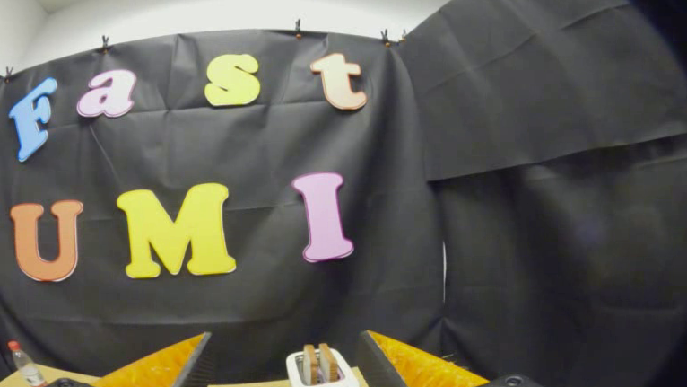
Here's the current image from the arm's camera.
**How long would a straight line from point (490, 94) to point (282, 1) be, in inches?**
46.6 inches.

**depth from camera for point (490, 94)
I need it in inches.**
30.4 inches.

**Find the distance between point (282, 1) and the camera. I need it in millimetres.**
1182 millimetres.

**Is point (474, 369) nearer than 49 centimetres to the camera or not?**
No.

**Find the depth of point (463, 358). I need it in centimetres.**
79.5 centimetres.

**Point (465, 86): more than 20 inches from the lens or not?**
Yes.

